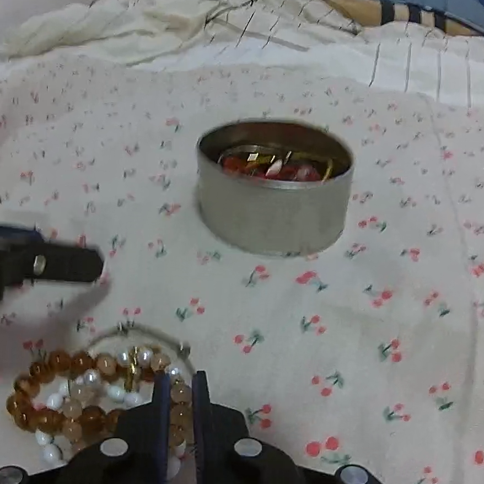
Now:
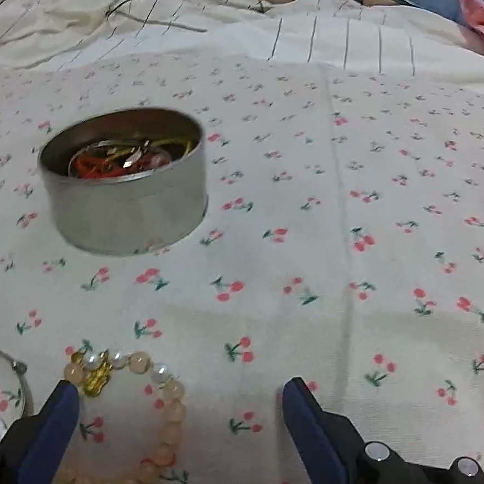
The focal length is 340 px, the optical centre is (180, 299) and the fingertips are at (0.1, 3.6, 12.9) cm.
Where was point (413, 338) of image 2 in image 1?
out of view
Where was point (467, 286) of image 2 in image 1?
out of view
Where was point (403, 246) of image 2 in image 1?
out of view
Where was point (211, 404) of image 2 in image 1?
[369, 395]
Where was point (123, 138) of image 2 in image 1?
[267, 145]
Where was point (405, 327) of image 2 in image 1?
out of view
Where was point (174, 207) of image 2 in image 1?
[326, 218]
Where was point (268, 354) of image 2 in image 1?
[415, 355]
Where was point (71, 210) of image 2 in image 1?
[234, 206]
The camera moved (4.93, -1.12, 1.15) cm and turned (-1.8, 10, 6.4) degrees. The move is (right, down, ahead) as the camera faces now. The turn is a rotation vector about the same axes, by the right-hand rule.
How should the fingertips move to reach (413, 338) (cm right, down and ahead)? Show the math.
Match in image 1: out of view, so can't triangulate
Depth ≈ 11.8 cm
Right of the camera ≈ 9.8 cm
Down from the camera ≈ 1.6 cm
From the fingertips = (right, down, depth) - fingertips = (9.8, 1.6, 11.8) - (0.1, 3.6, 12.9) = (9.7, -2.0, -1.1) cm
Between the fingers? no
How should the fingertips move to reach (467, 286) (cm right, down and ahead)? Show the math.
Match in image 1: out of view, so can't triangulate
Depth ≈ 12.5 cm
Right of the camera ≈ 14.5 cm
Down from the camera ≈ -0.7 cm
From the fingertips = (right, down, depth) - fingertips = (14.5, -0.7, 12.5) - (0.1, 3.6, 12.9) = (14.4, -4.3, -0.4) cm
Between the fingers? no
